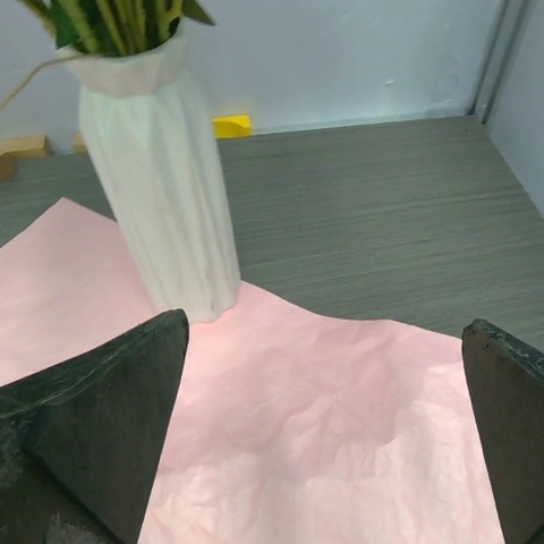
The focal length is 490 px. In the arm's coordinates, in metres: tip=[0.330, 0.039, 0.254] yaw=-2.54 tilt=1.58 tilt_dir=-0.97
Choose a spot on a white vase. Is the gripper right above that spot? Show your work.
White vase: at (143, 110)
Where the gripper would land: (321, 514)
Offset right in the picture ≈ -0.099 m
Offset up in the picture ≈ 0.156 m
Picture right, in the arm's axes = (cos(yaw), sin(yaw)) = (cos(-2.54), sin(-2.54)) = (-0.824, -0.566)
Picture up, in the arm's axes = (-sin(yaw), cos(yaw)) = (0.566, -0.824)
Move = offset right × picture right + offset up × picture up = -0.099 × (-0.824, -0.566) + 0.156 × (0.566, -0.824) = (0.170, -0.073) m
Target = tip + move = (0.330, 0.039) + (0.170, -0.073) = (0.500, -0.034) m
Length of the move = √(0.170² + (-0.073)²) = 0.185 m
Lined up (within 0.02 m)? 0.185 ≥ 0.02, so no
